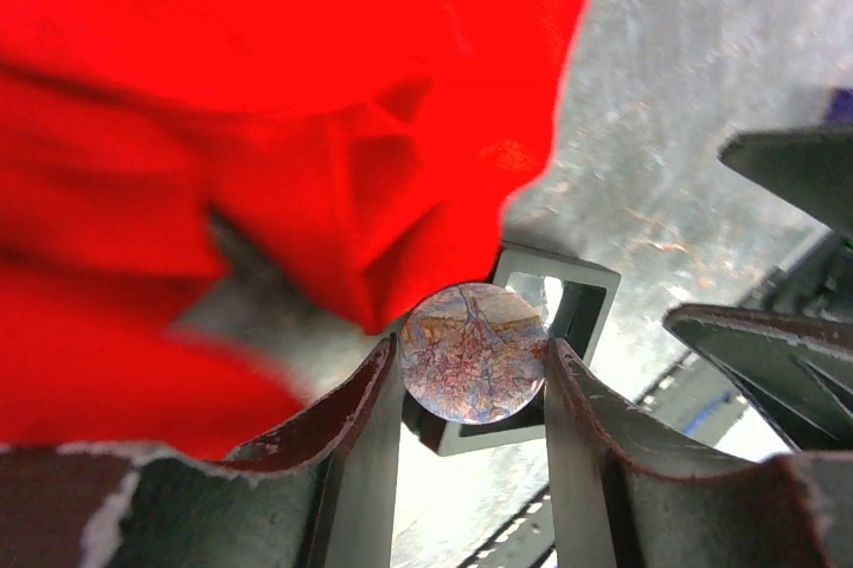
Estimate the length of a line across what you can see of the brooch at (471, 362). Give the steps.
Actual size: about 4.1 cm
Opposite edges: (469, 425), (475, 283)
Size in the image = sqrt((475 - 469)^2 + (425 - 283)^2) = 142 px
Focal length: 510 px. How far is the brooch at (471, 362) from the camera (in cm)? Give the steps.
Distance from the camera = focal length * actual size / size in the image = 510 * 4.1 / 142 = 14.7 cm
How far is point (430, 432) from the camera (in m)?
0.176
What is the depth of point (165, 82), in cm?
8.3
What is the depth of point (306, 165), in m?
0.105
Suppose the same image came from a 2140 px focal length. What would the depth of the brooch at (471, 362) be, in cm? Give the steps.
Distance from the camera = focal length * actual size / size in the image = 2140 * 4.1 / 142 = 61.8 cm
